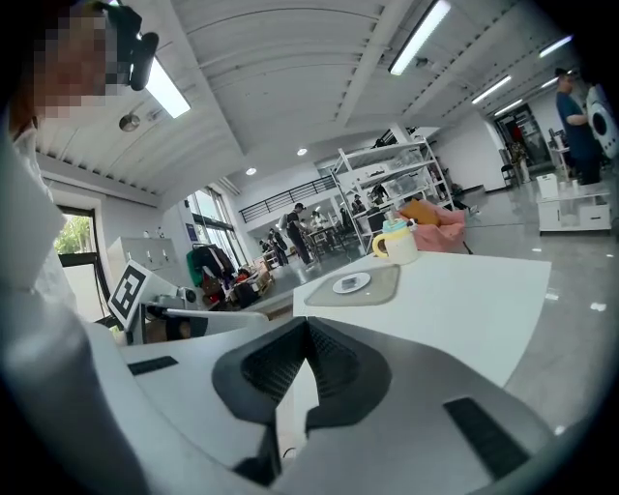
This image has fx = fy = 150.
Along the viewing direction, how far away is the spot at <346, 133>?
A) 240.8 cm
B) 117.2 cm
A
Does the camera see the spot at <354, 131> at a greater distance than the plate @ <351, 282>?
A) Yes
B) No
A
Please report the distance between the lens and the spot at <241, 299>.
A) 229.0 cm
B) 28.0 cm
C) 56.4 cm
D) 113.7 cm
A
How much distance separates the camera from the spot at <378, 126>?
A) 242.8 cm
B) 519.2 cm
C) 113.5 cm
A
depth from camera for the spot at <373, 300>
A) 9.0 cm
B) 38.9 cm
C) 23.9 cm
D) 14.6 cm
B
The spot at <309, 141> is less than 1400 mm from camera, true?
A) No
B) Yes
A
